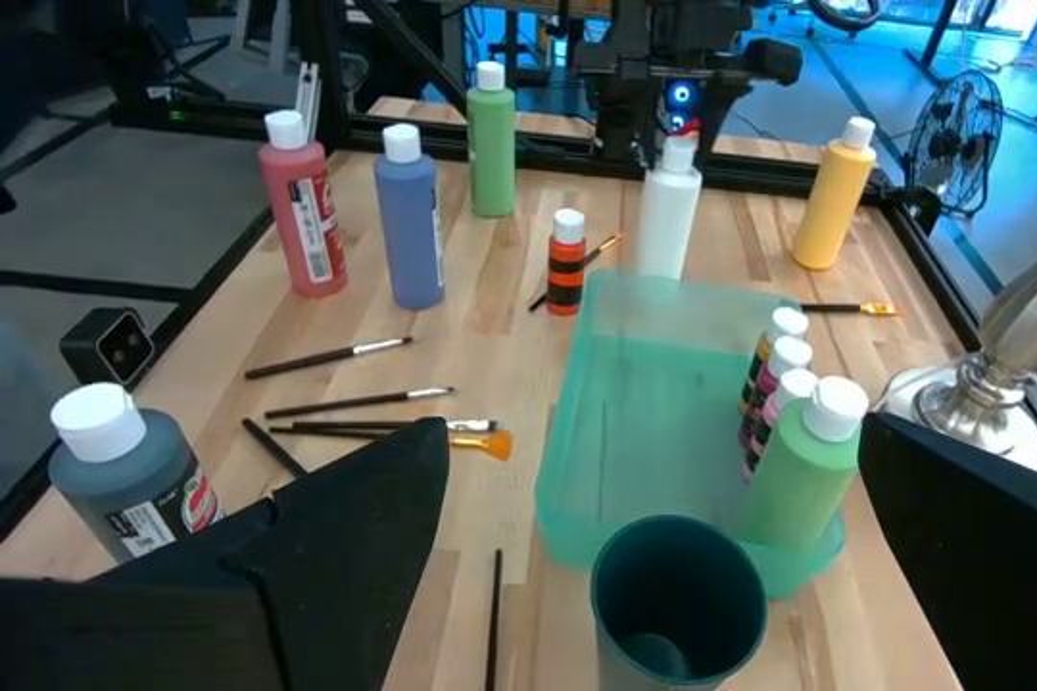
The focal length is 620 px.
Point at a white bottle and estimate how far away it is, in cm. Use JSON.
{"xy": [673, 183], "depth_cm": 53.2}
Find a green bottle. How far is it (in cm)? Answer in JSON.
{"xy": [488, 98], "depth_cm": 62.6}
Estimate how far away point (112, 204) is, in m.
2.18
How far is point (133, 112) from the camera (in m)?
0.78
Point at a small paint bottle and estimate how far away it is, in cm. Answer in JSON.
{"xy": [565, 271], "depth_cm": 56.3}
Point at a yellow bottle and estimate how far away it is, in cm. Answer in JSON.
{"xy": [847, 164], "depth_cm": 62.3}
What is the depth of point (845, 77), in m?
3.99
